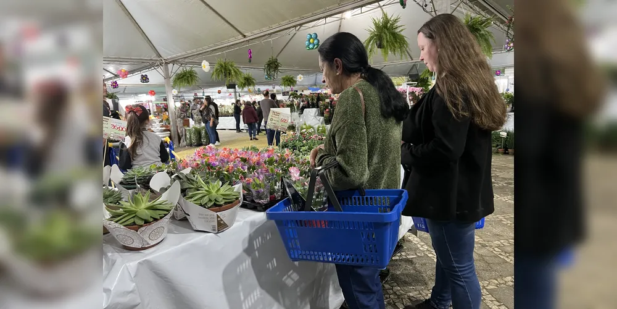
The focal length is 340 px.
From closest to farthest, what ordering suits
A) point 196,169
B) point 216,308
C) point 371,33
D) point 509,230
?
point 216,308 → point 196,169 → point 509,230 → point 371,33

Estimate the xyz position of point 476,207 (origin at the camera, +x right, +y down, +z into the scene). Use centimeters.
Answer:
(71, 22, 142)

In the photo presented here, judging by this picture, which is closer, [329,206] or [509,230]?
[329,206]

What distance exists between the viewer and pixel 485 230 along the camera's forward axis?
3074mm

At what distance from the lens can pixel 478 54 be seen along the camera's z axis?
1.39m

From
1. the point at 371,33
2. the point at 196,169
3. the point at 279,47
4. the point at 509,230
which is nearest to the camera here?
the point at 196,169

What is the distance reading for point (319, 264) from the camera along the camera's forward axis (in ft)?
5.96

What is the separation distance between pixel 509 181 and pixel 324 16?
15.1 feet

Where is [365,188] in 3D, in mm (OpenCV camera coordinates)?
(249, 149, 1466)

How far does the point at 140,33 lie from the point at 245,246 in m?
8.58

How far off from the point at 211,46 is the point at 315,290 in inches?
330

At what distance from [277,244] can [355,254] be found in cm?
49

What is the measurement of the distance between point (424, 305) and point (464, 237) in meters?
0.75

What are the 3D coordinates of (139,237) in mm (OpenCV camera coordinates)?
(-564, 277, 1125)

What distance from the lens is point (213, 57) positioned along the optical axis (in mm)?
11359

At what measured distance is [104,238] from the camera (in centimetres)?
129

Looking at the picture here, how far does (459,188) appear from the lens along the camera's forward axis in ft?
4.69

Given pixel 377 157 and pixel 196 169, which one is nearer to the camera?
pixel 377 157

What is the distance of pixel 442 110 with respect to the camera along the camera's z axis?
1.36m

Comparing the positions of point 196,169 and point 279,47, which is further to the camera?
point 279,47

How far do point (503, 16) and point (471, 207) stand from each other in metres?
8.72

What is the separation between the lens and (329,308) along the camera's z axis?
1.90 m

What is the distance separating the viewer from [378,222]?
3.69ft
